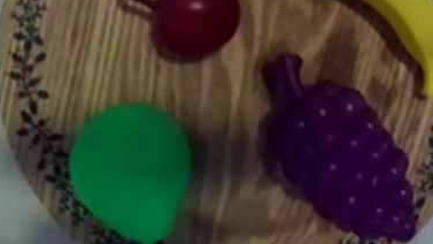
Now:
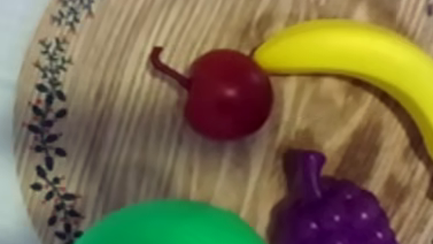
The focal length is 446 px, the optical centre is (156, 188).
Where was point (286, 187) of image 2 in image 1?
[269, 101]
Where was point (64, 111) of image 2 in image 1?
[43, 54]
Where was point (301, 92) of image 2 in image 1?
[269, 7]
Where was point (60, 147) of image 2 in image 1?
[42, 90]
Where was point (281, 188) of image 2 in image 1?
[265, 102]
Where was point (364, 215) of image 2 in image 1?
[350, 107]
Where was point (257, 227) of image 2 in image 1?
[248, 144]
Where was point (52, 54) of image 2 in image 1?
[26, 4]
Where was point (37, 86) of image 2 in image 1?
[15, 36]
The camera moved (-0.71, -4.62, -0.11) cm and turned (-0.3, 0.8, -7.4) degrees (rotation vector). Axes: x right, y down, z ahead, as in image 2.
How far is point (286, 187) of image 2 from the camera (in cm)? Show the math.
Match in image 1: (269, 101)
Lens distortion: too large to triangulate
Depth ≈ 27.4 cm
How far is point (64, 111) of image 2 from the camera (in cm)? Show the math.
Match in image 1: (43, 54)
Lens distortion: too large to triangulate
Depth ≈ 26.5 cm
